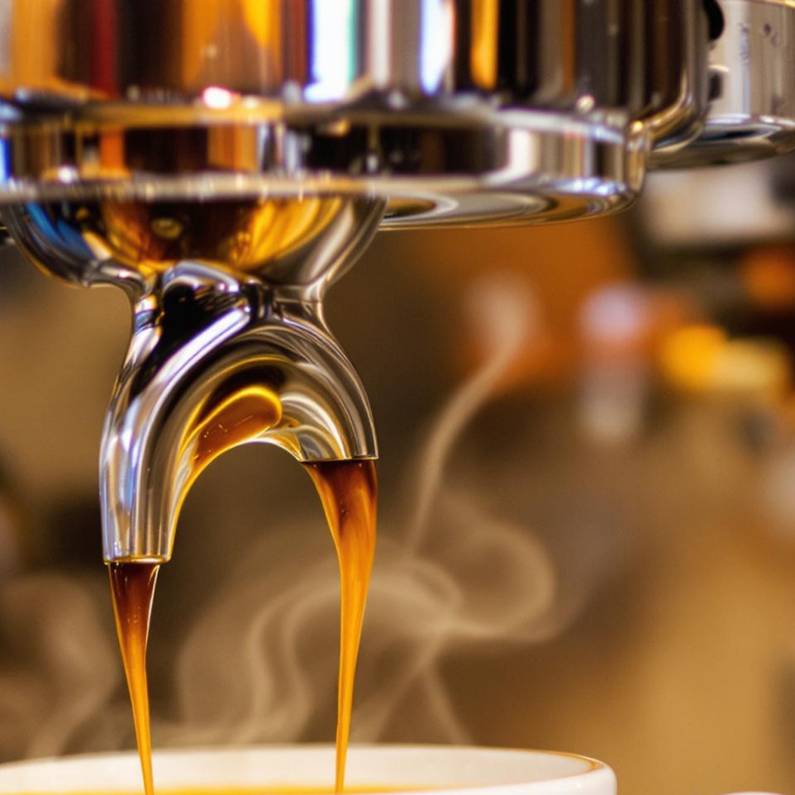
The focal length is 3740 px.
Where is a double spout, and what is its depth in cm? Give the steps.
Position in the image: (211, 343)
Opposite edges: (166, 557), (224, 202)
Span in the image = √((224 - 166)² + (557 - 202)²) = 360 px
Physical span ≈ 3.3 cm
Distance = focal length × physical span / span in the image = 3740 × 3.3 / 360 = 34.3 cm
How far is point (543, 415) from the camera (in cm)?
46.5
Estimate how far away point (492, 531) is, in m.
0.47
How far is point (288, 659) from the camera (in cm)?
48.5
